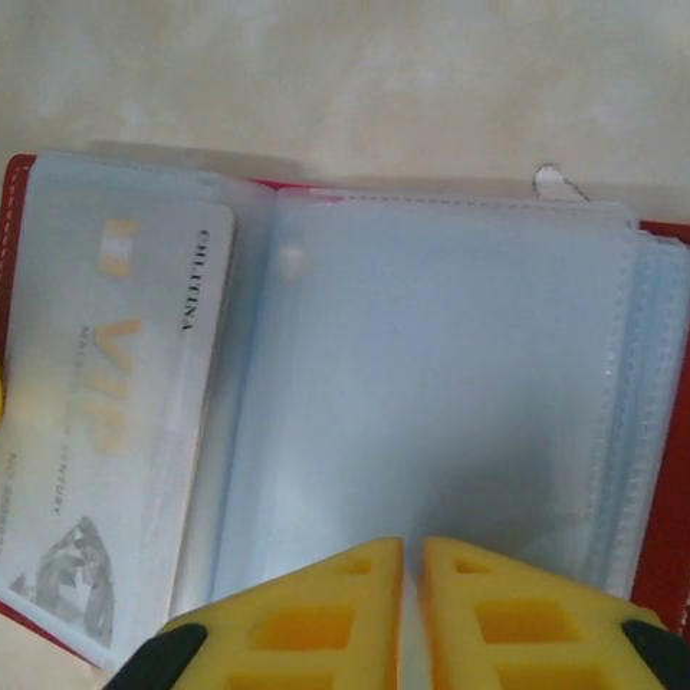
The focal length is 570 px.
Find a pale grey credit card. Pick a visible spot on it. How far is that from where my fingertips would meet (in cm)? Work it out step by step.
Where the fingertips would meet: at (420, 564), depth ≈ 9.3 cm
Pale grey credit card: at (121, 276), depth ≈ 10.7 cm
Forward = object depth - fingertip depth = 10.7 - 9.3 = 1.4 cm
Right of the fingertips ≈ -5.7 cm
Down from the fingertips ≈ -4.9 cm
Straight-line distance = √(forward² + right² + down²) = √(1.4² + (-5.7)² + (-4.9)²) = 7.6 cm
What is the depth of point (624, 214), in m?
0.082
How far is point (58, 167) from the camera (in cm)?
11.6
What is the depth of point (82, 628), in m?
0.110
